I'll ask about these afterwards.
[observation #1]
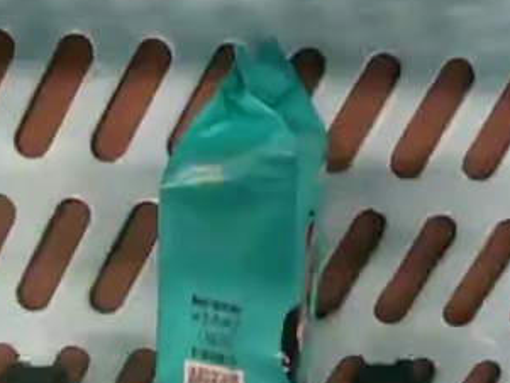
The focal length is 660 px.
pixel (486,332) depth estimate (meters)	0.210
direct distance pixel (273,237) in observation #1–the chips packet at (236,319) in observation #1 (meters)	0.022
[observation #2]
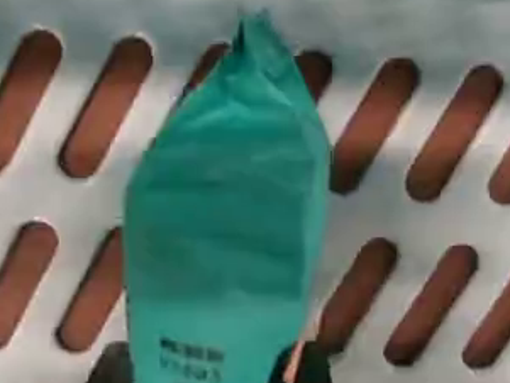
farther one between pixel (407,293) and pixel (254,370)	pixel (407,293)
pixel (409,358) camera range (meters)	0.182
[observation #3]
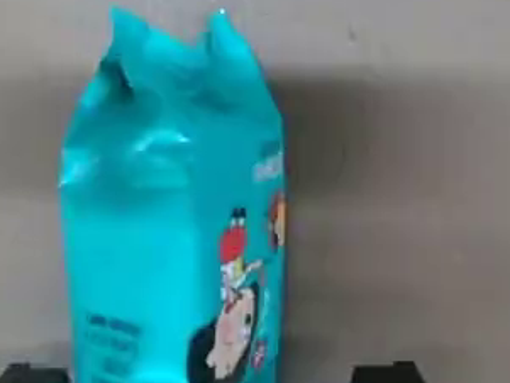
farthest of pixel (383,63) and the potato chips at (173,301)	pixel (383,63)
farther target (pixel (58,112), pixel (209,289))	pixel (58,112)
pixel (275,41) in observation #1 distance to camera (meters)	0.184
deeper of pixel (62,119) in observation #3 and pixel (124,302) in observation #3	pixel (62,119) in observation #3
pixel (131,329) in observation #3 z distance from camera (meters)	0.127
